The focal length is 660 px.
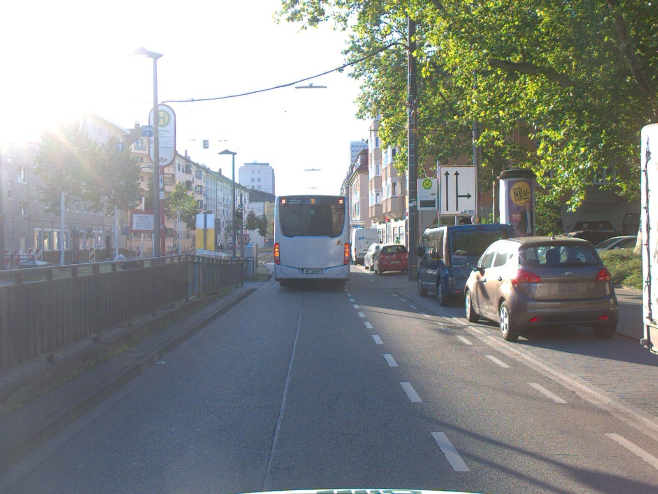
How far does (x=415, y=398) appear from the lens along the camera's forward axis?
6.75m

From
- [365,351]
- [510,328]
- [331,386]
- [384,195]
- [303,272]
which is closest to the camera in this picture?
[331,386]

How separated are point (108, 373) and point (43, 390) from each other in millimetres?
1170

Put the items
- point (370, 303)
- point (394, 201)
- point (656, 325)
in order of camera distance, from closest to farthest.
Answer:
point (656, 325), point (370, 303), point (394, 201)

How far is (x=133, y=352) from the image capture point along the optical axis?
28.7 feet

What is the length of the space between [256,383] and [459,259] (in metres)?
9.71

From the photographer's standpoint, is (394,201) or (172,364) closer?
(172,364)

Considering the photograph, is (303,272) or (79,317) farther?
(303,272)

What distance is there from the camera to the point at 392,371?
8.16 metres

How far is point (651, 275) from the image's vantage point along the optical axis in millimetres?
6183

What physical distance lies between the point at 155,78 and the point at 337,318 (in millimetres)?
5859

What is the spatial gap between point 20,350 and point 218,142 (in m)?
27.1

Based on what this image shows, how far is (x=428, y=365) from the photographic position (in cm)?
872

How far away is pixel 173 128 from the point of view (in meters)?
13.2

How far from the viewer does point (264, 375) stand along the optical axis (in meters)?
7.84

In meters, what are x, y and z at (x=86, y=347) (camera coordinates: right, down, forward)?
(-2.82, 1.11, 7.76)

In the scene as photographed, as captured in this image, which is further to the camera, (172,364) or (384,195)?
(384,195)

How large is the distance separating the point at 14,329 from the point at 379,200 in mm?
63958

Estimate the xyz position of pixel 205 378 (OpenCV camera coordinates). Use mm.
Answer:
(-1445, 1461, 7753)

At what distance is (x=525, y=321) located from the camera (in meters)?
10.3

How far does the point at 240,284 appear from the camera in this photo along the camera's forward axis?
2363cm

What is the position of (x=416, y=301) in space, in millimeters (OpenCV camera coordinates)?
(2398, 1437, 18171)

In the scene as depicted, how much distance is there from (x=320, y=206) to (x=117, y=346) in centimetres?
1354
